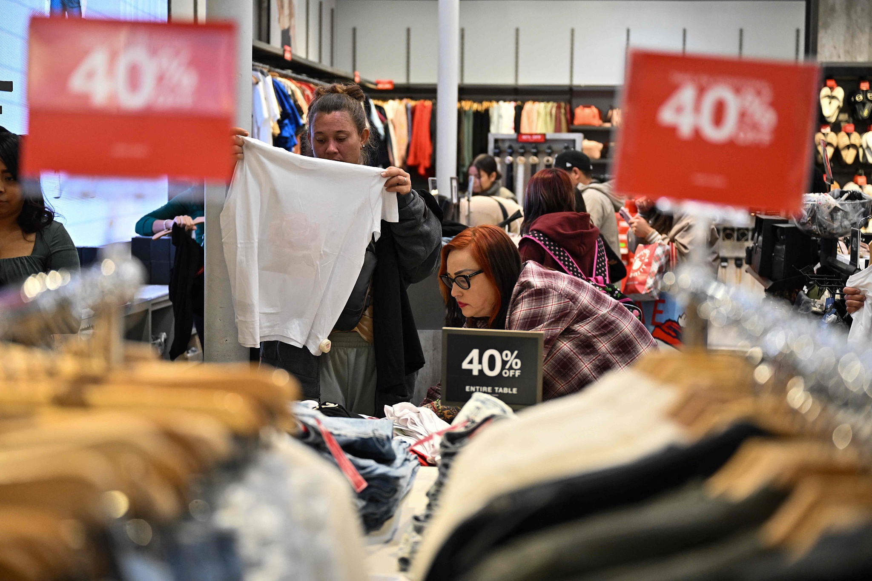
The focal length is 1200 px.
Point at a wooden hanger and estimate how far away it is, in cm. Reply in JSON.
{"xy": [779, 464], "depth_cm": 161.5}
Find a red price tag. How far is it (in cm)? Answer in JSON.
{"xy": [130, 98], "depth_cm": 178.9}
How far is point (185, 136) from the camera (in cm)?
179.1
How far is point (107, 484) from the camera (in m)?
1.582
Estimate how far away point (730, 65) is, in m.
1.828
